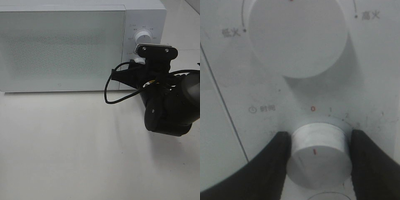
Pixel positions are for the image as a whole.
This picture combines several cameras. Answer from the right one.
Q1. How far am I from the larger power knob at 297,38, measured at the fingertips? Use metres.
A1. 0.068 m.

